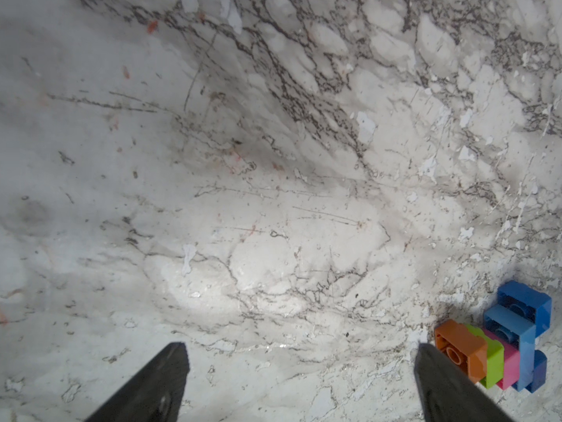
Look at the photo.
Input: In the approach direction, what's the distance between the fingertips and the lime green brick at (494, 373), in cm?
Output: 6 centimeters
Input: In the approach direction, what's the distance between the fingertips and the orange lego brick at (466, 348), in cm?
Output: 7 centimeters
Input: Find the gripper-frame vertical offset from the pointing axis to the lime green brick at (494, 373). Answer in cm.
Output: Down 11 centimeters
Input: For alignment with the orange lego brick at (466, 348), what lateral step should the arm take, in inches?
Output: Right 5 inches
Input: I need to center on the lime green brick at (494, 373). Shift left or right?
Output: Right
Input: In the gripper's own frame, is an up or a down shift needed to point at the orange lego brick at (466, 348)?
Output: Down
